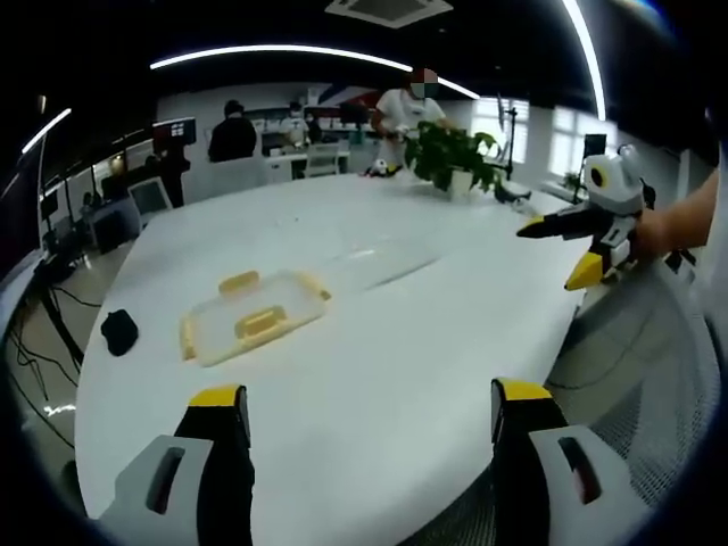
how far away is the spot at pixel (441,299) from the spot at pixel (367,154)
(Unit: metres) Digits only.
3.031
In this picture, how far from the camera is the spot at pixel (191,178)? (Unit: metres) Digits only.
0.815
Going by depth from the camera, is the spot at pixel (323,151) the nearer one relative to the spot at pixel (441,299)?
No
does the spot at pixel (408,116) sit closer to the lens than the spot at pixel (367,154) does
Yes
dist the spot at pixel (408,116) to the spot at pixel (397,296)? (Unit: metres) Digits only.
1.518
what is distance of the spot at pixel (397,296) to the camera
(Unit: metres) Digits only.
0.322
How far is the spot at pixel (323,151) away from the spot at pixel (325,314)? (Unit: metres) Digits only.
3.065
Need depth of the spot at pixel (325,314) from the camera. (Unit: metres) Digits only.
0.286
